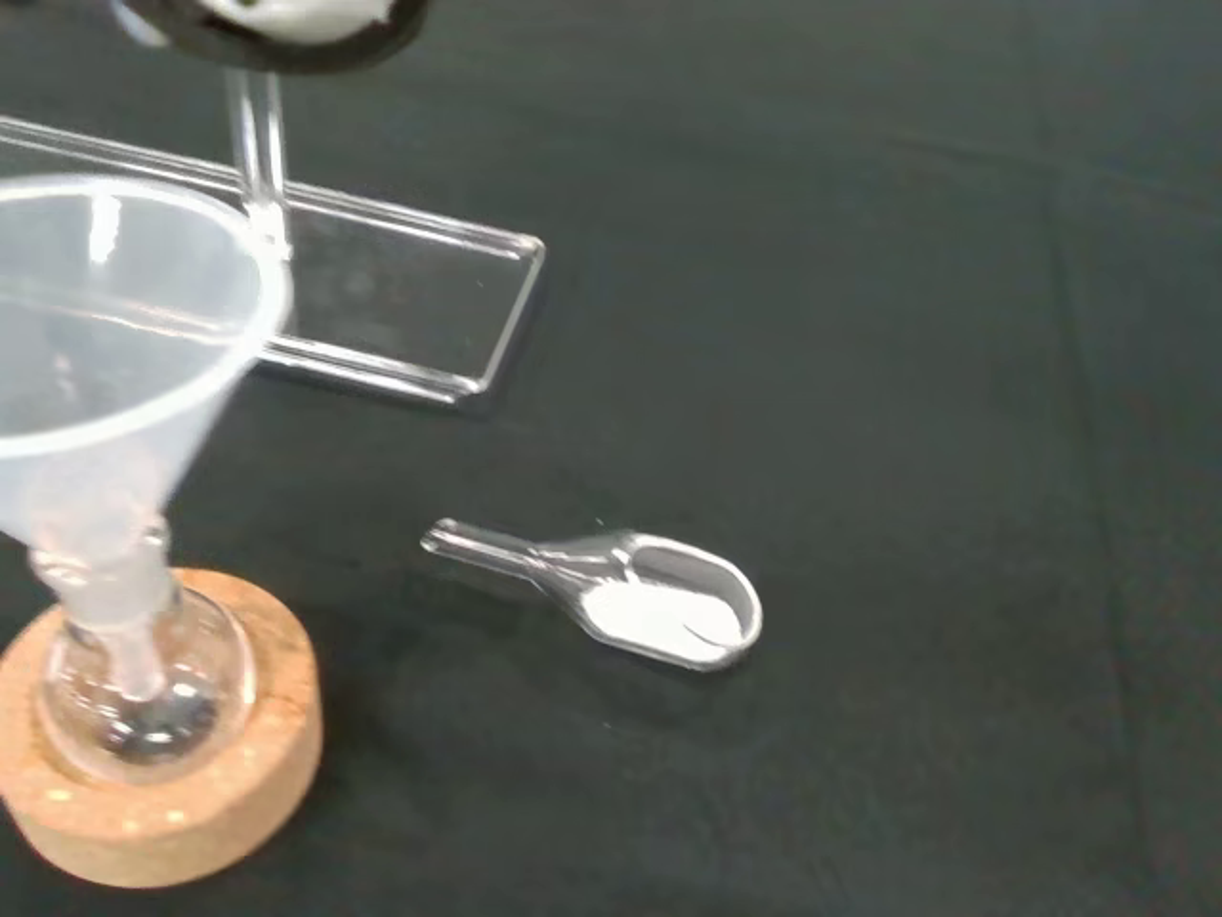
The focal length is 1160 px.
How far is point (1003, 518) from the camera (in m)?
0.407
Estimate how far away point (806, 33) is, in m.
0.630
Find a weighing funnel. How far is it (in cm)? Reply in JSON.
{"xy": [642, 597], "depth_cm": 34.9}
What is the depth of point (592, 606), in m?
0.349
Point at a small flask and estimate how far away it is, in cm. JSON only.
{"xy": [136, 681], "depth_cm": 26.1}
